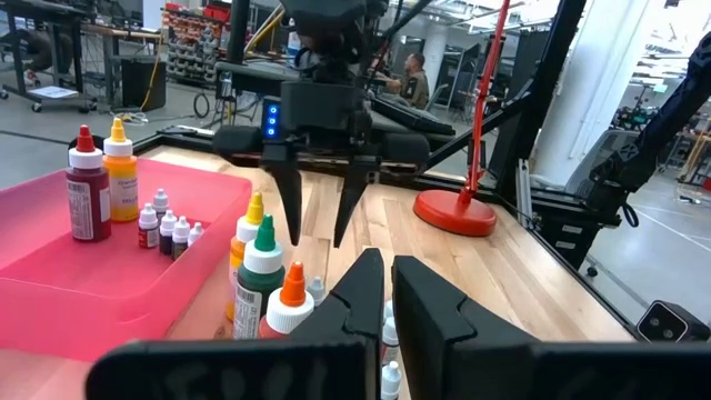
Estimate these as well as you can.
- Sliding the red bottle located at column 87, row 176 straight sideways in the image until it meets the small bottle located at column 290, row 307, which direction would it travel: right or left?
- right
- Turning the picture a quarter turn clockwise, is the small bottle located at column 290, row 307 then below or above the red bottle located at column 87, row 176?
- below
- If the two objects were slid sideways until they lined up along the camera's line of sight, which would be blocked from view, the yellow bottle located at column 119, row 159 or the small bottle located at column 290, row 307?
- the yellow bottle
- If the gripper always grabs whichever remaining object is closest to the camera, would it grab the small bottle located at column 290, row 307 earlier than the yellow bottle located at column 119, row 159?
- yes
